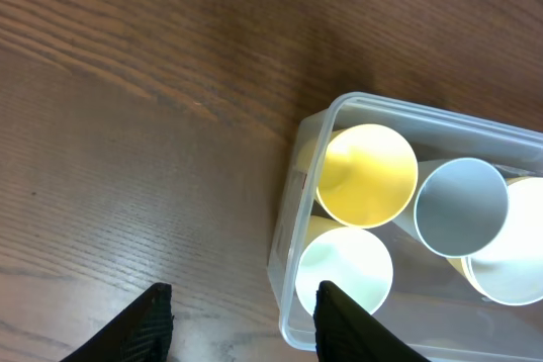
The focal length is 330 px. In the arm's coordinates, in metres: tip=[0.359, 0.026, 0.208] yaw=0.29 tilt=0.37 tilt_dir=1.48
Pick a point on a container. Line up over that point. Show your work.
Container: pixel (457, 327)
Going straight down, the gripper lands at: (201, 192)
Error right in the picture ≈ 0.287 m
Error up in the picture ≈ -0.155 m
Picture right, in the arm's axes = (cos(yaw), sin(yaw)) = (cos(0.29), sin(0.29)) = (0.958, 0.286)
Picture up, in the arm's axes = (-sin(yaw), cos(yaw)) = (-0.286, 0.958)
Move = error right * picture right + error up * picture up = 0.287 * (0.958, 0.286) + (-0.155) * (-0.286, 0.958) = (0.319, -0.066) m
Goal = tip + move = (0.359, 0.026) + (0.319, -0.066) = (0.678, -0.040) m
Length of the move = sqrt(0.319^2 + (-0.066)^2) = 0.326 m
Lined up before moving (within 0.02 m)? 0.326 >= 0.02, so no
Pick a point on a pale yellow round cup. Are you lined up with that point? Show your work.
Pale yellow round cup: pixel (369, 173)
Going straight down, the gripper lands at: (201, 192)
Error right in the picture ≈ 0.142 m
Error up in the picture ≈ 0.022 m
Picture right, in the arm's axes = (cos(yaw), sin(yaw)) = (cos(0.29), sin(0.29)) = (0.958, 0.286)
Picture up, in the arm's axes = (-sin(yaw), cos(yaw)) = (-0.286, 0.958)
Move = error right * picture right + error up * picture up = 0.142 * (0.958, 0.286) + 0.022 * (-0.286, 0.958) = (0.130, 0.062) m
Goal = tip + move = (0.359, 0.026) + (0.130, 0.062) = (0.489, 0.088) m
Length of the move = sqrt(0.130^2 + 0.062^2) = 0.144 m
Lined up (within 0.02 m)? 0.144 >= 0.02, so no
